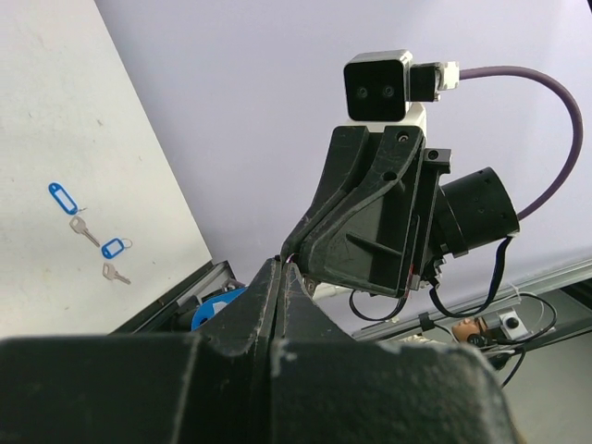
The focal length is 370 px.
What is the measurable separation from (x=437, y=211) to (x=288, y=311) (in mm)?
221

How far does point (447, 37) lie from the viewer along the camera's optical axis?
734mm

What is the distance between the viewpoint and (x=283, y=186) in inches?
33.15

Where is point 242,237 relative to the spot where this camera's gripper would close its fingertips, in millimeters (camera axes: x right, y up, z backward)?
(-118, -9, -728)

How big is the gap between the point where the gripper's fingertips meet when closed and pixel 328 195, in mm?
59

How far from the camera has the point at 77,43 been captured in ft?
2.147

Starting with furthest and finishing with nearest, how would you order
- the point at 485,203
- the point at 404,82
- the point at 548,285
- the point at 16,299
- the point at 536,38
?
the point at 548,285
the point at 536,38
the point at 16,299
the point at 485,203
the point at 404,82

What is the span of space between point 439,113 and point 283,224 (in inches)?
16.24

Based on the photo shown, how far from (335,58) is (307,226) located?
0.713 m

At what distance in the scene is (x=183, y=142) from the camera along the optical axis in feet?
2.803

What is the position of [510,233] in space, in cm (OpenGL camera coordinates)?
(16.1, -0.5, -26.9)

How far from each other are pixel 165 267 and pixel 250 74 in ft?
1.511

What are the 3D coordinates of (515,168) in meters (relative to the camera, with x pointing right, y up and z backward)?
(0.457, 0.118, -0.744)

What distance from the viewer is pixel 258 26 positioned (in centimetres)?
78.7

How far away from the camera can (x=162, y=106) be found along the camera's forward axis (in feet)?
2.775

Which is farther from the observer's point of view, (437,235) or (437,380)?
(437,235)

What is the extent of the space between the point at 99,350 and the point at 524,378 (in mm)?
3846

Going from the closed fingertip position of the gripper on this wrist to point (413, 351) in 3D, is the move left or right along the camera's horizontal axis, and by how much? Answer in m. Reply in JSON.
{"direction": "right", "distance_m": 0.016}

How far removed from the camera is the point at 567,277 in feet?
2.489

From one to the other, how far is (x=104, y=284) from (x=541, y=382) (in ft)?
11.769

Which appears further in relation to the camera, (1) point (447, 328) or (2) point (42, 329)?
(1) point (447, 328)

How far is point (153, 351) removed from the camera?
1.31 inches

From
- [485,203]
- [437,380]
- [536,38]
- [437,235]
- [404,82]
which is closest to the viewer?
[437,380]

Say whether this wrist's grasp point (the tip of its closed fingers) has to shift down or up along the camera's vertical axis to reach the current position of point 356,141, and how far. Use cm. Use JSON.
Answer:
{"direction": "up", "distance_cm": 6.9}

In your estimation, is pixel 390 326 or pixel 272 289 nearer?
pixel 272 289

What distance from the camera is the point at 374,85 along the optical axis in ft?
0.787

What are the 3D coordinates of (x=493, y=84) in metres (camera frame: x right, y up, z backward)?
(0.397, 0.282, -0.717)
